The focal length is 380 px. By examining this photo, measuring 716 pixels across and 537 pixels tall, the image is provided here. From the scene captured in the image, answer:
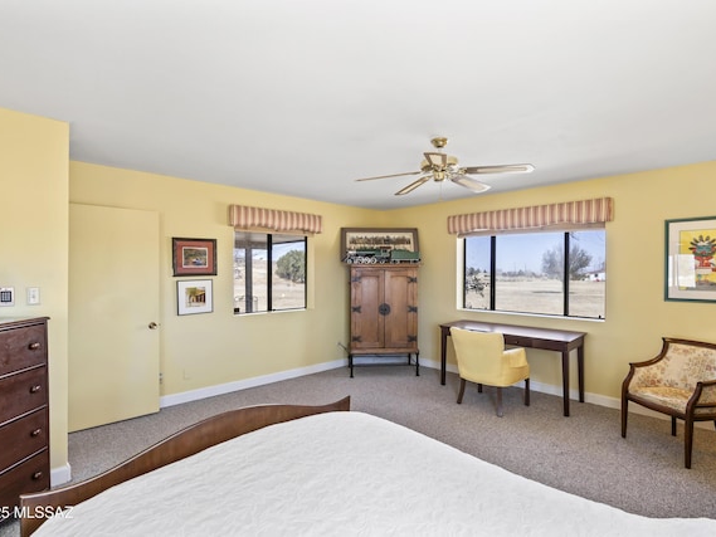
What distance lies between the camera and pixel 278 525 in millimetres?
1019

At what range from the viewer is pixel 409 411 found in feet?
12.3

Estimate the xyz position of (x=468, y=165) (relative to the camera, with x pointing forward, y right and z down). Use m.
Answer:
(3.36, 1.00, -0.93)

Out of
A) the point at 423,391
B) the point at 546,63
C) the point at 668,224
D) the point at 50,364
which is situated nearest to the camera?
the point at 546,63

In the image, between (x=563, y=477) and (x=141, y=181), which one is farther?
(x=141, y=181)

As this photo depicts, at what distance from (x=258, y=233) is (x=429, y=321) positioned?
2677 millimetres

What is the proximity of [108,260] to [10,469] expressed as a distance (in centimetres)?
188

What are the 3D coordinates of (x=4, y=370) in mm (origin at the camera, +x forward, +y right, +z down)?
(2055, -1890, 545)

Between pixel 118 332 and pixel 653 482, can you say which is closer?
pixel 653 482

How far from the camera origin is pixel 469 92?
2.05 meters

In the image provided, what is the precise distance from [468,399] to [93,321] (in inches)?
148

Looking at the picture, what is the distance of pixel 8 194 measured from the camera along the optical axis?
91.6 inches

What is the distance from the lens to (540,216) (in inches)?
166

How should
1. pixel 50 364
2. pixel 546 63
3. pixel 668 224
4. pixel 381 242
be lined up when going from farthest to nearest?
pixel 381 242, pixel 668 224, pixel 50 364, pixel 546 63

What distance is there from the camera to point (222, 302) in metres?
4.35

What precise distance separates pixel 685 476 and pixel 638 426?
2.74 feet

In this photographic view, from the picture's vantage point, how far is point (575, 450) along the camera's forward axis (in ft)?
9.58

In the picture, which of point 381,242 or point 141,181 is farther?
point 381,242

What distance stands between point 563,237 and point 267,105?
3.67 metres

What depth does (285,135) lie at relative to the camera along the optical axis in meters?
2.74

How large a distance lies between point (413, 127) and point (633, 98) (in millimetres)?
1262

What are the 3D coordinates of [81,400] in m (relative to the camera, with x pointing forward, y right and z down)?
(3.36, -2.43, 1.16)

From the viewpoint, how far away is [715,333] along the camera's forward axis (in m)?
3.24
